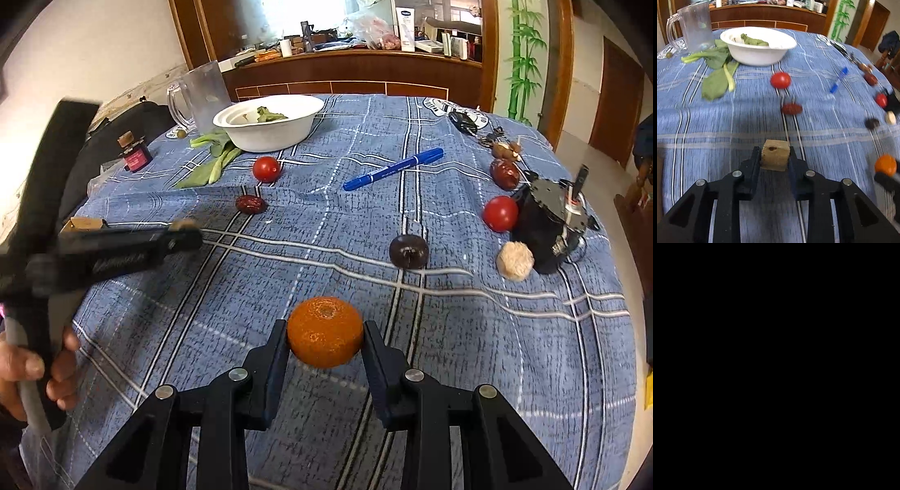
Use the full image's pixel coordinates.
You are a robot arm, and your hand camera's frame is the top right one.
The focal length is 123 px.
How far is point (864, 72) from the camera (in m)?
0.27
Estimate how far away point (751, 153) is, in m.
0.13
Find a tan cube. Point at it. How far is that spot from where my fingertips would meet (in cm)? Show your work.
Where the fingertips would meet: at (773, 149), depth ≈ 13.1 cm
Tan cube: at (775, 154), depth ≈ 10.4 cm
Ahead = object depth − fingertip depth = 10.4 − 13.1 = -2.7 cm
Right of the fingertips ≈ 0.2 cm
Down from the fingertips ≈ -0.2 cm
Total distance = √(ahead² + right² + down²) = √((-2.7)² + 0.2² + (-0.2)²) = 2.7 cm
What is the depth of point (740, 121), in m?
0.16
